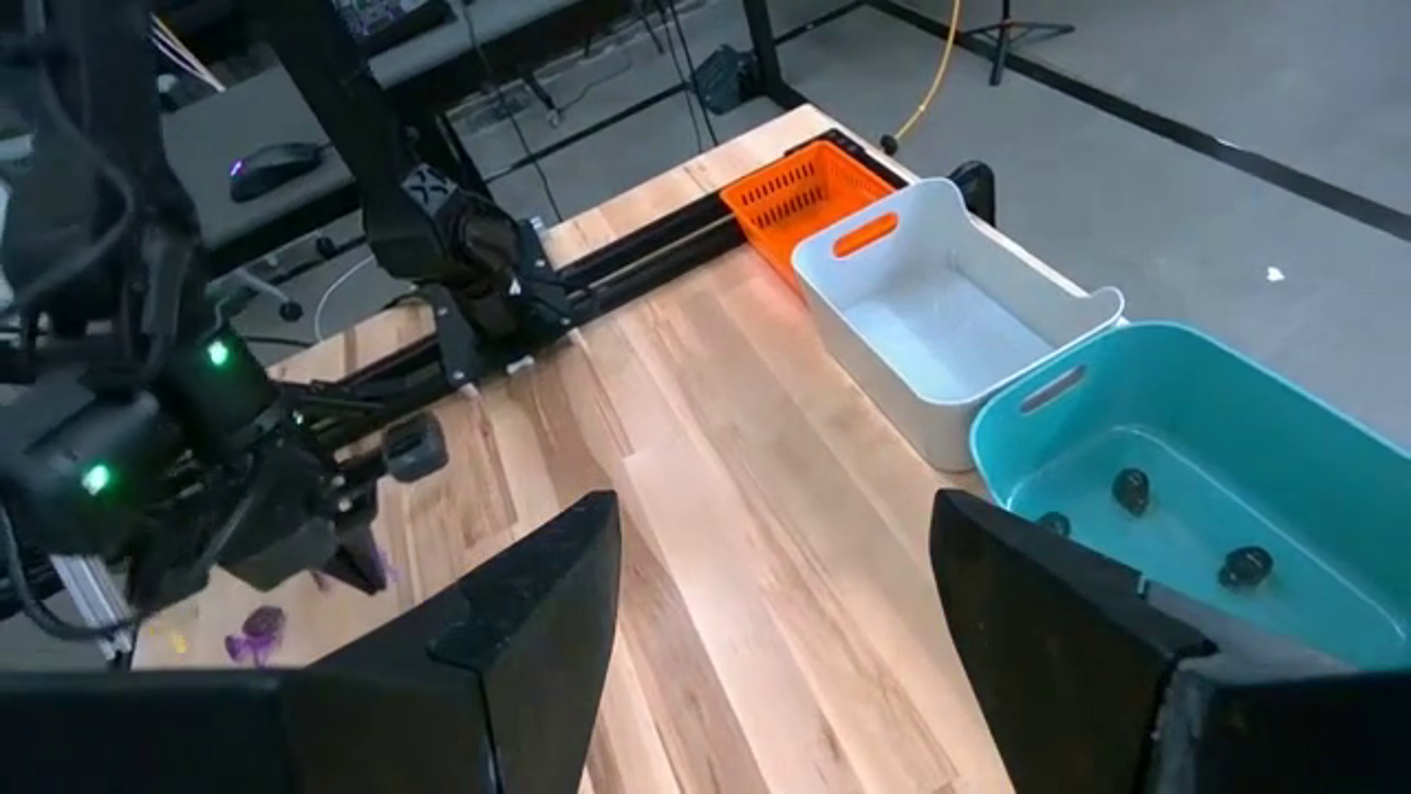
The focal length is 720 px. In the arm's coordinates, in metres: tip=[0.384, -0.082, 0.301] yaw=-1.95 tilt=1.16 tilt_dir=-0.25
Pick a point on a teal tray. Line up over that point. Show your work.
Teal tray: at (1191, 473)
Spot straight below the gripper: below the image
Gap right in the image ~ 0.189 m
Gap up in the image ~ 0.197 m
Image right, in the arm's axes = (cos(yaw), sin(yaw)) = (cos(-1.95), sin(-1.95)) = (-0.370, -0.929)
Image up, in the arm's axes = (-sin(yaw), cos(yaw)) = (0.929, -0.370)
Move = gap right * image right + gap up * image up = 0.189 * (-0.370, -0.929) + 0.197 * (0.929, -0.370) = (0.113, -0.248) m
New position = tip + move = (0.384, -0.082) + (0.113, -0.248) = (0.497, -0.330) m
Length of the move = sqrt(0.113**2 + (-0.248)**2) = 0.273 m
Lined up before the move (within 0.02 m)? 0.273 >= 0.02, so no
